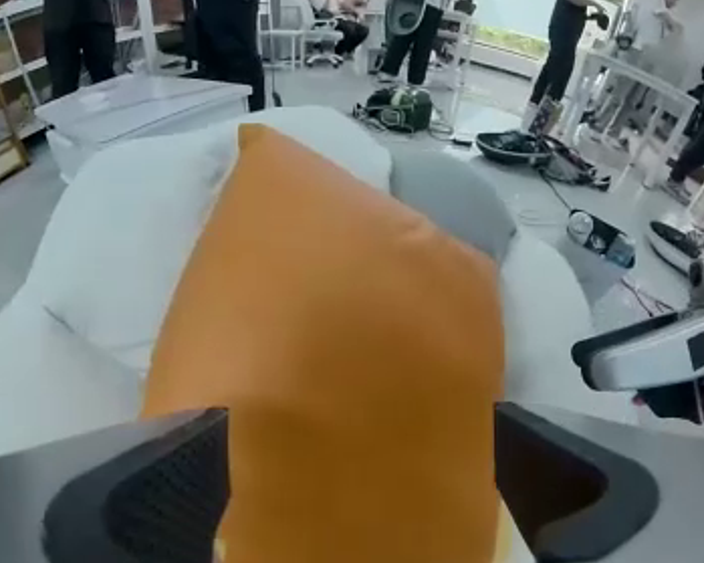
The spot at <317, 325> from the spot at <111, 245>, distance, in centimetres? The distance is about 21.6 centimetres.
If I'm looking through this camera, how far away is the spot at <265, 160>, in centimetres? It's about 25.4 centimetres away.
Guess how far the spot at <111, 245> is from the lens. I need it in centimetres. 24.3 centimetres or so.
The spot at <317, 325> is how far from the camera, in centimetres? Looks like 19.6 centimetres.
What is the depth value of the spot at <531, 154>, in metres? The depth is 1.427 metres.
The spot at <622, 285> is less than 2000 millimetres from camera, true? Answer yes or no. yes
